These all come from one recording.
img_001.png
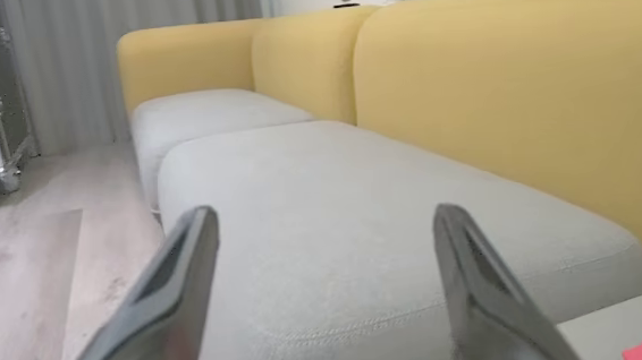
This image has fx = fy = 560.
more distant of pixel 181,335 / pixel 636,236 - pixel 636,236
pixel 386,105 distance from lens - 1.49 metres
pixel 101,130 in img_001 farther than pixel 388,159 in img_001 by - 2.26 metres
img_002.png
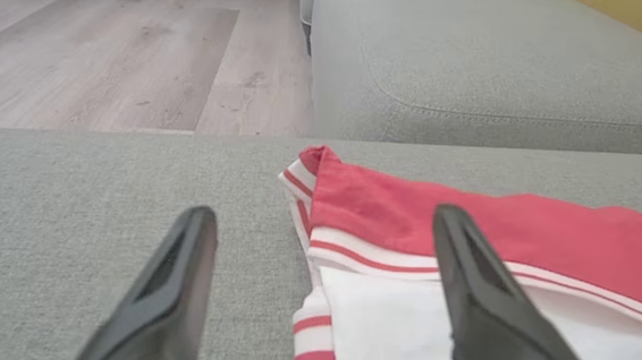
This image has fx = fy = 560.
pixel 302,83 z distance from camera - 1.58 metres
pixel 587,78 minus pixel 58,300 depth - 0.43 metres
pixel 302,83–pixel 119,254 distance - 1.36 metres
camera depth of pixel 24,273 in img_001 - 1.60 metres
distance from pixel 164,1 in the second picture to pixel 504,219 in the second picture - 2.27 metres
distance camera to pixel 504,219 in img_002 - 0.26 metres
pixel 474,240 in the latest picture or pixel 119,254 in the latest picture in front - pixel 474,240 in the latest picture
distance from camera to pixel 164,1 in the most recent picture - 2.28 metres
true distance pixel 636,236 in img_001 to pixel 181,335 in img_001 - 0.85 metres
